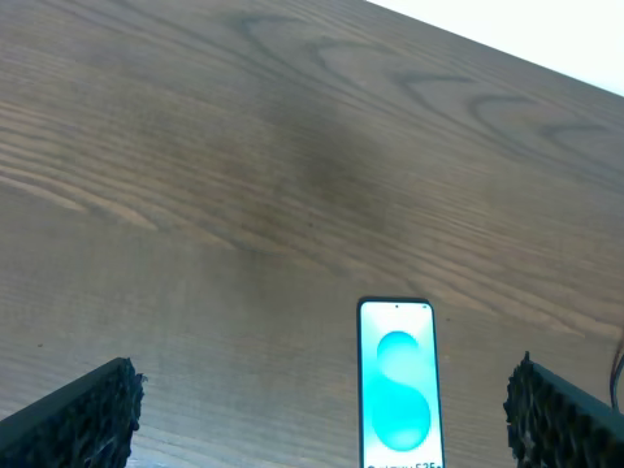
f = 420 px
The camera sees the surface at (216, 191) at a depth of 40 cm.
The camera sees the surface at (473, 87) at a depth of 51 cm.
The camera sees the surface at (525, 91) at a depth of 53 cm.
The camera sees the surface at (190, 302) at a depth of 37 cm.
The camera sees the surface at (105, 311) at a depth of 35 cm.
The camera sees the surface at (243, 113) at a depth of 43 cm.
